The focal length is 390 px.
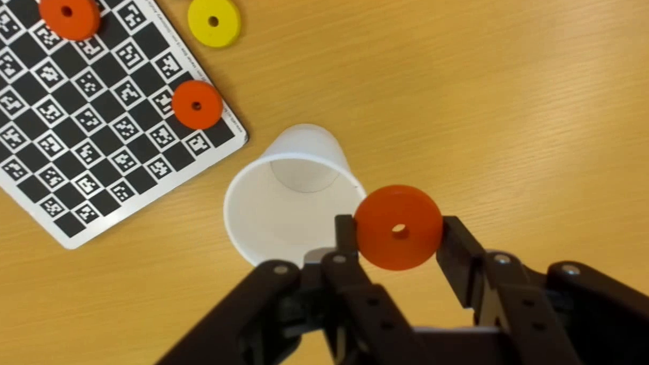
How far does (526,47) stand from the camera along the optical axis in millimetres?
294

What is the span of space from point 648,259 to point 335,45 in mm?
357

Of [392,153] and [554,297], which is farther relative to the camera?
[392,153]

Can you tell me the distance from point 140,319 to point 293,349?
357mm

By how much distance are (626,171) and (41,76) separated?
1.563ft

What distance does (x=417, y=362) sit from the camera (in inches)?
2.92

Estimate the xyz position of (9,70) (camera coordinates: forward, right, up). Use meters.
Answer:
(0.293, -0.233, 0.083)

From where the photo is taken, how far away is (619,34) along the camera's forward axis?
28.9cm

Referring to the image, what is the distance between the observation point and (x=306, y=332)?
4.72 inches

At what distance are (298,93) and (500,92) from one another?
159 mm

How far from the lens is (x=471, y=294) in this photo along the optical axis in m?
0.134

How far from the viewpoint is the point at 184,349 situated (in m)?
0.086

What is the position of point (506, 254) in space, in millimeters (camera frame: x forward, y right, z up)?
(128, 60, -24)

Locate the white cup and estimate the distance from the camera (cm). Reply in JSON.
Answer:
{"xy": [288, 206], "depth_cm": 31.7}

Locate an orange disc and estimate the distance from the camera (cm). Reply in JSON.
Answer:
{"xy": [387, 217], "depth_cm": 16.1}

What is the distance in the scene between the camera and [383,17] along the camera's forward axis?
0.943ft

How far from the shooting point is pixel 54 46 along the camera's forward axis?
0.944 ft

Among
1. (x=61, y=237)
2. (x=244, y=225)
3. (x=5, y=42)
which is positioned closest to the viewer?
(x=244, y=225)

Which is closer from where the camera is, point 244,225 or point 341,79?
point 244,225
